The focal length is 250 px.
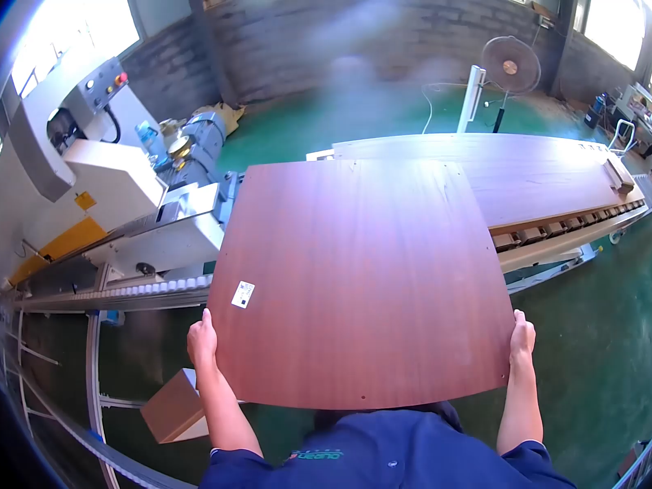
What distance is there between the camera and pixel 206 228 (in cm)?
90.1

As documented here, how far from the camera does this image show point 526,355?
1.130 ft

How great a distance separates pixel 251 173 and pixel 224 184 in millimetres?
559

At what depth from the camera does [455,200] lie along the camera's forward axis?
65.3 cm

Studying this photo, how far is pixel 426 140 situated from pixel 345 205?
0.488 metres

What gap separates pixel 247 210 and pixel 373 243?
37.4 centimetres

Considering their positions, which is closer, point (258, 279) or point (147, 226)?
point (258, 279)

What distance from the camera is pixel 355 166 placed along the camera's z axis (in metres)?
0.763

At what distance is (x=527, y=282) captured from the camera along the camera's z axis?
1.308 m

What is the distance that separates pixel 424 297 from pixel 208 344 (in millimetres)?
475

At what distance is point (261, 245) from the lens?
2.073 ft

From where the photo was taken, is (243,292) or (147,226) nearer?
(243,292)

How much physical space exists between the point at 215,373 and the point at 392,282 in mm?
433

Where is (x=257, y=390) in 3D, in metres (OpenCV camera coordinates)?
(-0.146, 0.297, 0.434)

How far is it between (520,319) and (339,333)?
0.390 m

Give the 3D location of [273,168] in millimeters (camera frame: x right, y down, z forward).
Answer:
(-176, -250, 790)

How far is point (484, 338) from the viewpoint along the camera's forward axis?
0.435 metres

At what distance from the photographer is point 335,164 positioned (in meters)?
0.769

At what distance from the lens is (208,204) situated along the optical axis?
3.691 ft

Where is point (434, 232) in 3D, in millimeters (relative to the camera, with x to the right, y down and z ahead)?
(278, -29, 598)
